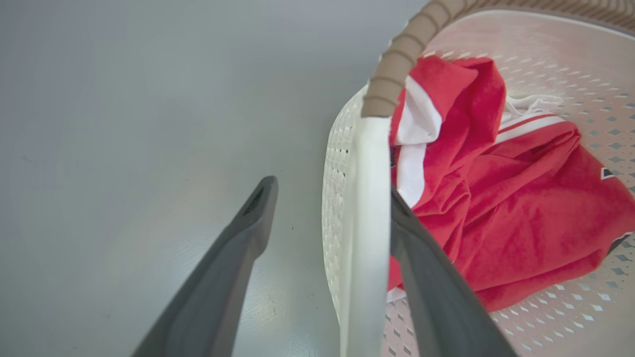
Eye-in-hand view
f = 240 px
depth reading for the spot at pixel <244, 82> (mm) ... 208
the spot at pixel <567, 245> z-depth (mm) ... 172
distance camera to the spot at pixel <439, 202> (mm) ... 151
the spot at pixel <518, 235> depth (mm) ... 184
